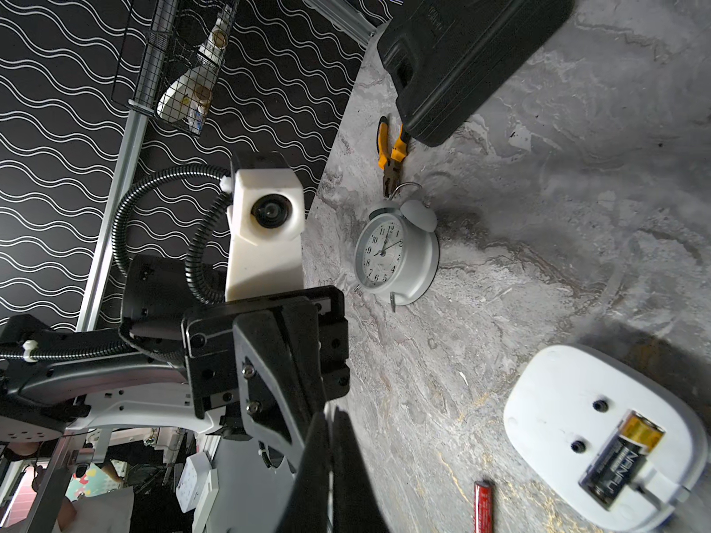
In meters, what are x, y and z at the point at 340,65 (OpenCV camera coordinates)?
(-0.040, -0.470, 0.736)

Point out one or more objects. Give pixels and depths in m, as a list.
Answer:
- black-and-gold battery [623,462]: 0.193 m
- twin-bell clock [396,252]: 0.378 m

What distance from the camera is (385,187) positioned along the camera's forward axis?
1.580 ft

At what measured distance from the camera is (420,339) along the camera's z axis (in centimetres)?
37.9

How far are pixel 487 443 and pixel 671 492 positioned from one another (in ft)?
0.422

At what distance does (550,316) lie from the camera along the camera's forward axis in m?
0.273

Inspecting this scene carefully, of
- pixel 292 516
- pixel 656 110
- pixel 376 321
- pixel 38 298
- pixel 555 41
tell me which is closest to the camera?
pixel 292 516

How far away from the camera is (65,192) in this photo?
53.6 cm

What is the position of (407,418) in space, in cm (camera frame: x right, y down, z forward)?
(6.1, 17.0, 36.7)

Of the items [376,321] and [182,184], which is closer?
[376,321]

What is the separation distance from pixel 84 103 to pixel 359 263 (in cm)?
58.7

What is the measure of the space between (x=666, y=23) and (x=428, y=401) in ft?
1.238

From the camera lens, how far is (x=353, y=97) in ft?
2.244

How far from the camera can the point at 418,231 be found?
0.372 metres

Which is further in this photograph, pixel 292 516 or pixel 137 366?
pixel 137 366

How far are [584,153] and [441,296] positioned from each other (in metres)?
0.185

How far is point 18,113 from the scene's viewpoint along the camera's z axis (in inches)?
18.71

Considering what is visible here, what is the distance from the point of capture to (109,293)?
0.623 meters
